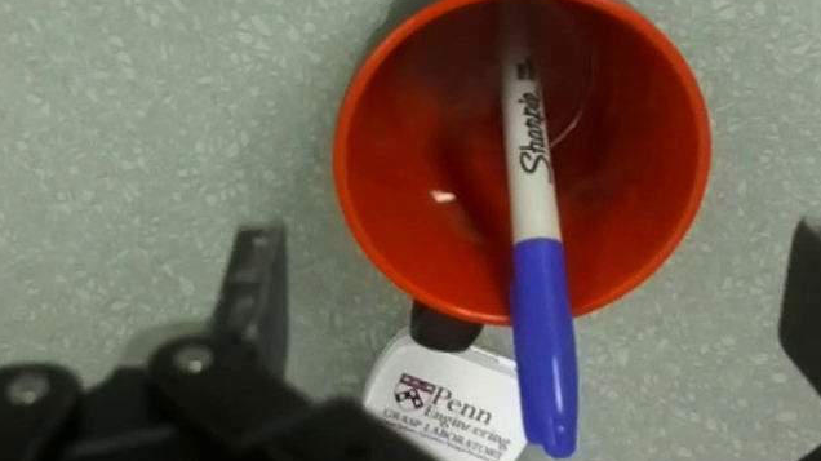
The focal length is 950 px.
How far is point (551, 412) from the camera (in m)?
0.22
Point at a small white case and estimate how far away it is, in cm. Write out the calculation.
Pixel: (442, 409)
Endpoints: (385, 348), (526, 444)
Size in pixels = √((526 - 385)² + (444 - 348)²) = 171 px
Real size ≈ 6.3 cm
Distance = focal length × real size / size in pixels = 950 × 6.3 / 171 = 35.0 cm
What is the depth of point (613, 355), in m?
0.34
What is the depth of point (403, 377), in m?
0.33
